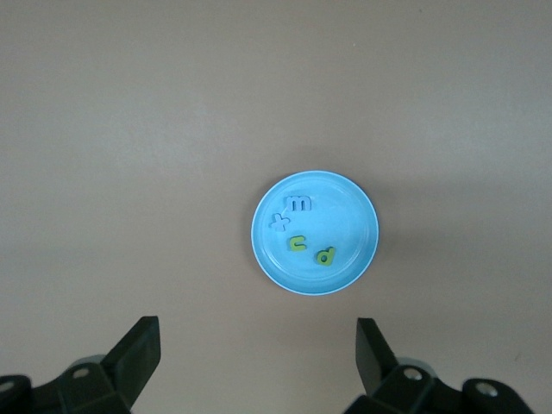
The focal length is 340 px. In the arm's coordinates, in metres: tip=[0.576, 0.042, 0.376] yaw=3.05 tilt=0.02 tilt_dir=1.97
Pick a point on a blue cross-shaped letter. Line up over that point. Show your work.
Blue cross-shaped letter: at (280, 222)
Where the gripper would land: (270, 224)
Error right in the image: about 0.017 m
Error up in the image: about 0.005 m
Image right, in the arm's axes = (cos(yaw), sin(yaw)) = (cos(3.05), sin(3.05)) = (-0.996, 0.091)
Image up, in the arm's axes = (-sin(yaw), cos(yaw)) = (-0.091, -0.996)
Move = error right * image right + error up * image up = 0.017 * (-0.996, 0.091) + 0.005 * (-0.091, -0.996) = (-0.017, -0.003) m
Target = tip + move = (0.576, 0.042) + (-0.017, -0.003) = (0.559, 0.039) m
Length of the move = sqrt((-0.017)^2 + (-0.003)^2) = 0.017 m
Lined up before moving (within 0.02 m)? 0.017 < 0.02, so yes
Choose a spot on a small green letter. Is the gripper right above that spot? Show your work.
Small green letter: at (294, 241)
Where the gripper would land: (270, 224)
Error right in the image: about 0.038 m
Error up in the image: about -0.028 m
Image right, in the arm's axes = (cos(yaw), sin(yaw)) = (cos(3.05), sin(3.05)) = (-0.996, 0.091)
Image up, in the arm's axes = (-sin(yaw), cos(yaw)) = (-0.091, -0.996)
Move = error right * image right + error up * image up = 0.038 * (-0.996, 0.091) + (-0.028) * (-0.091, -0.996) = (-0.035, 0.031) m
Target = tip + move = (0.576, 0.042) + (-0.035, 0.031) = (0.541, 0.073) m
Length of the move = sqrt((-0.035)^2 + 0.031^2) = 0.047 m
Lined up (within 0.02 m)? 0.047 >= 0.02, so no
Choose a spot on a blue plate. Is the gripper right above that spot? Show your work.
Blue plate: at (315, 232)
Where the gripper would land: (270, 224)
Error right in the image: about 0.073 m
Error up in the image: about -0.014 m
Image right, in the arm's axes = (cos(yaw), sin(yaw)) = (cos(3.05), sin(3.05)) = (-0.996, 0.091)
Image up, in the arm's axes = (-sin(yaw), cos(yaw)) = (-0.091, -0.996)
Move = error right * image right + error up * image up = 0.073 * (-0.996, 0.091) + (-0.014) * (-0.091, -0.996) = (-0.071, 0.021) m
Target = tip + move = (0.576, 0.042) + (-0.071, 0.021) = (0.505, 0.063) m
Length of the move = sqrt((-0.071)^2 + 0.021^2) = 0.074 m
Lined up (within 0.02 m)? 0.074 >= 0.02, so no
